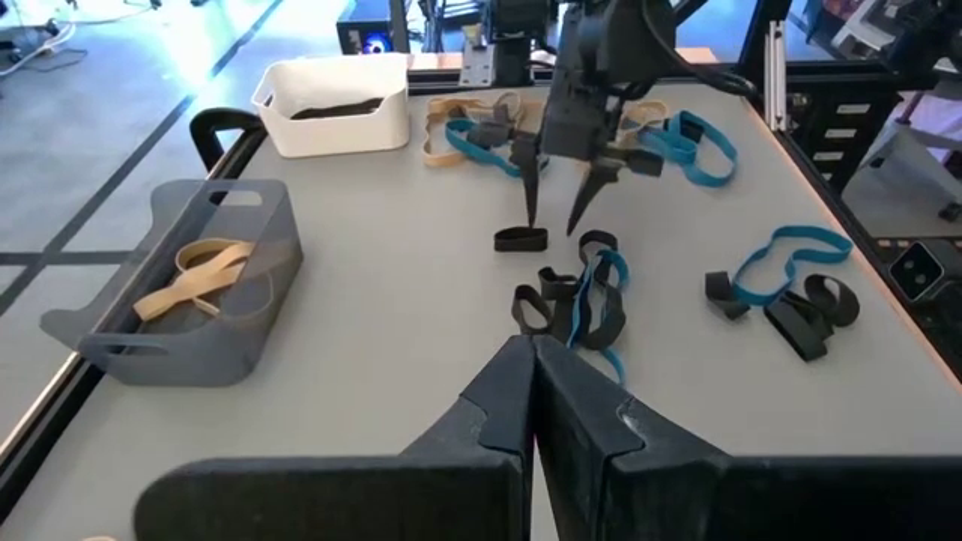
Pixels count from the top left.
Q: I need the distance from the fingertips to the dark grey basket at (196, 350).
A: 34.7 cm away.
